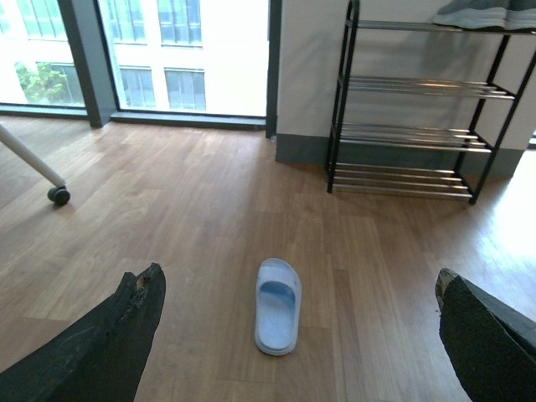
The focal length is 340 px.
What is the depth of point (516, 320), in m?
0.075
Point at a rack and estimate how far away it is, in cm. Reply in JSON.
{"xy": [447, 182], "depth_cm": 123.9}
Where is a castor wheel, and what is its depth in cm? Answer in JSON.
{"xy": [59, 194], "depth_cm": 105.3}
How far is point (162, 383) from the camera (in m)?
0.583
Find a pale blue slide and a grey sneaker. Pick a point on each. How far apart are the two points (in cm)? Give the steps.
Pale blue slide: pixel (278, 280), depth: about 74.2 cm
Grey sneaker: pixel (471, 14), depth: about 89.0 cm
Gap in the image plane: about 85.8 cm
Depth gap = 89.0 - 74.2 = 14.8 cm
Distance = sqrt(gap in the image plane^2 + depth gap^2) = sqrt(85.8^2 + 14.8^2) = 87.1 cm
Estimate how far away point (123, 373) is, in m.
0.078
